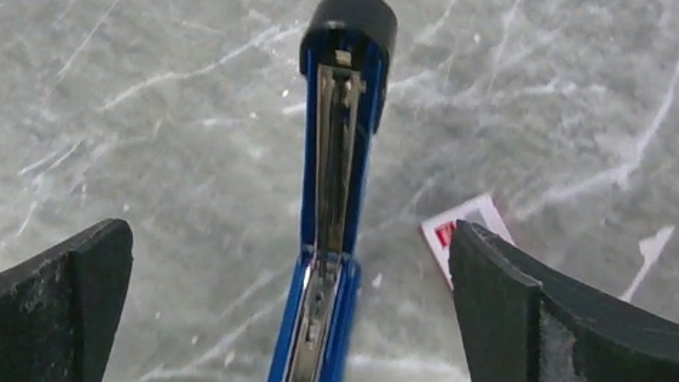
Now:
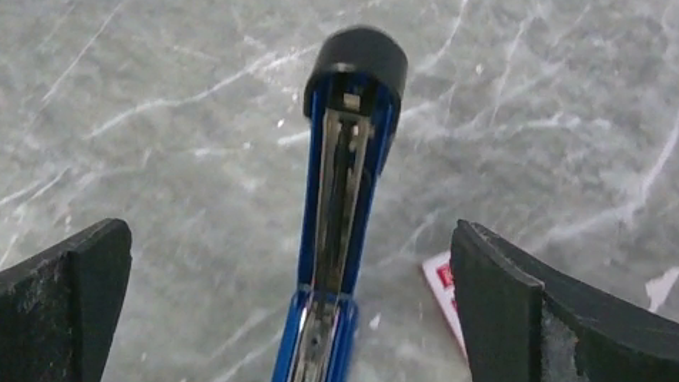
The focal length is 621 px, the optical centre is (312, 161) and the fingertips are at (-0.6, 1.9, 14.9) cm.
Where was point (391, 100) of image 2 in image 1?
[380, 56]
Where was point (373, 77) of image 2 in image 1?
[363, 34]
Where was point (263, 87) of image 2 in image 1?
[267, 59]
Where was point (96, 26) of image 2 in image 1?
[107, 3]
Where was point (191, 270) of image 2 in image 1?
[201, 234]
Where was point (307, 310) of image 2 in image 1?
[310, 268]
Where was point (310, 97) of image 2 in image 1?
[304, 55]
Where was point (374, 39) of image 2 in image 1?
out of view
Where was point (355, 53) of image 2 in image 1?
[346, 11]
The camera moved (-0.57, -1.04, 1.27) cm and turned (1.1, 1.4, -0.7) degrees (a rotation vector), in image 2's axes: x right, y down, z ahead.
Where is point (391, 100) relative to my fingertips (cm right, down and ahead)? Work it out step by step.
Match in image 1: (380, 56)
Lens distortion: small
Without the rotation = (380, 56) rotated by (-1.1, -1.4, 0.7) degrees = (366, 69)
Parallax in y = 69 − 100 = -31 px
Pixels from centre = 69 − 161 = -92 px
Depth = (focal length × move down − pixels from centre × move ahead) ÷ parallax = (621 × (-1.04) − (-92) × 1.27) ÷ (-31) = (-645.84 − (-116.84)) ÷ (-31) = -529 ÷ (-31) = 17.1 cm
Right of the camera = (x − centre x) × depth ÷ focal length = (391 − 312) × 17.1 ÷ 621 = 2.2 cm
Down from the camera = (y − centre y) × depth ÷ focal length = (100 − 161) × 17.1 ÷ 621 = -1.7 cm
Offset = (right, down, depth) − fingertips = (2.2, -1.7, 17.1) − (-0.6, 1.9, 14.9) = (2.8, -3.6, 2.2) cm
Between the fingers? no
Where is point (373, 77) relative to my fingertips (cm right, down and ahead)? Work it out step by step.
Match in image 1: (363, 34)
Lens distortion: small
Without the rotation = (363, 34) rotated by (-1.1, -1.4, 0.7) degrees = (349, 47)
Parallax in y = 47 − 77 = -30 px
Pixels from centre = 47 − 161 = -114 px
Depth = (focal length × move down − pixels from centre × move ahead) ÷ parallax = (621 × (-1.04) − (-114) × 1.27) ÷ (-30) = (-645.84 − (-144.78)) ÷ (-30) = -501.06 ÷ (-30) = 16.7 cm
Right of the camera = (x − centre x) × depth ÷ focal length = (373 − 312) × 16.7 ÷ 621 = 1.6 cm
Down from the camera = (y − centre y) × depth ÷ focal length = (77 − 161) × 16.7 ÷ 621 = -2.3 cm
Offset = (right, down, depth) − fingertips = (1.6, -2.3, 16.7) − (-0.6, 1.9, 14.9) = (2.2, -4.2, 1.8) cm
Between the fingers? no
